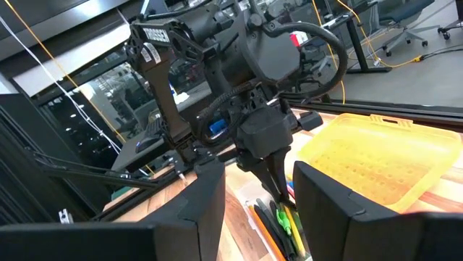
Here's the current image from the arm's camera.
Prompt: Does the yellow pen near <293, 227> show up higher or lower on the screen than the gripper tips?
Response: Lower.

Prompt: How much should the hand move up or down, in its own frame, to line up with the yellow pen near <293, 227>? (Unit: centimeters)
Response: 17.7 cm down.

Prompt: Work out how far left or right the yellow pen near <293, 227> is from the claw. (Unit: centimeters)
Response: 6.6 cm to the right.

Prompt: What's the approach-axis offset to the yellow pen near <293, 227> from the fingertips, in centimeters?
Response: 15.3 cm.

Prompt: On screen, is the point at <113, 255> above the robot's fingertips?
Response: No.

